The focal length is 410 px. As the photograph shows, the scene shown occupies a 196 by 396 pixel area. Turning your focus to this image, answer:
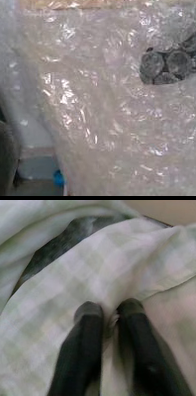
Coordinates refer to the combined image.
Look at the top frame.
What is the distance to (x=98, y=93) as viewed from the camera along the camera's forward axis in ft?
0.592

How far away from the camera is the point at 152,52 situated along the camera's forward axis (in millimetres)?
164

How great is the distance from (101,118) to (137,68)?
0.105ft

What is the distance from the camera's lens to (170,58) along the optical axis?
164 mm

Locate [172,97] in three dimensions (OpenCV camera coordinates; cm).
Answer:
(3.2, 0.0, 17.2)

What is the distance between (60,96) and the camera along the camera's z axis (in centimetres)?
18.9

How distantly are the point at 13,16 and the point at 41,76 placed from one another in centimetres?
2.9

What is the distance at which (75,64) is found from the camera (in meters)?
0.178

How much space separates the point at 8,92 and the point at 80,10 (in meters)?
0.077

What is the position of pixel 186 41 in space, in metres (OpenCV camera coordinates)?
(0.035, -0.022, 0.159)

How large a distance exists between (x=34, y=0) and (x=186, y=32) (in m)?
0.064

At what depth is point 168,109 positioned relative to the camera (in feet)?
0.573

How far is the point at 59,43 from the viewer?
0.575ft

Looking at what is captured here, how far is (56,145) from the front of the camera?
216mm
